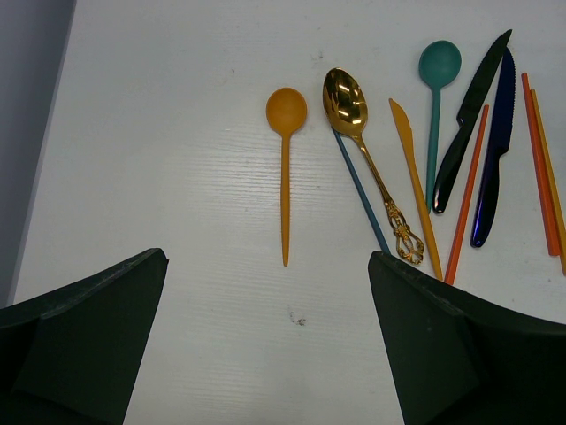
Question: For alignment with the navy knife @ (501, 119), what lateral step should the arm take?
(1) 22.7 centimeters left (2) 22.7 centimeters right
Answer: (2) 22.7 centimeters right

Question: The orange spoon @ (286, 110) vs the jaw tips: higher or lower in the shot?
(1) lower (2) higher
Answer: (2) higher

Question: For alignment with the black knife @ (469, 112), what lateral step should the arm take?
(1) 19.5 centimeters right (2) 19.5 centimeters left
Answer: (1) 19.5 centimeters right

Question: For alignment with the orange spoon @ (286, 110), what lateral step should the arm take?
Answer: 1.1 centimeters right

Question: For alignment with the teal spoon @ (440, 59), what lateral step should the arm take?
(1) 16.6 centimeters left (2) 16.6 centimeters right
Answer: (2) 16.6 centimeters right

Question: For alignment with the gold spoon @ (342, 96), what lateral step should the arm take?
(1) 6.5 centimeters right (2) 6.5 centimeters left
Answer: (1) 6.5 centimeters right

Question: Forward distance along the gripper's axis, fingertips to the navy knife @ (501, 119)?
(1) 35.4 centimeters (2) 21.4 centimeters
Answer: (2) 21.4 centimeters

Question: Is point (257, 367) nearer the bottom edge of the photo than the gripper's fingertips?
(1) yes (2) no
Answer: (1) yes

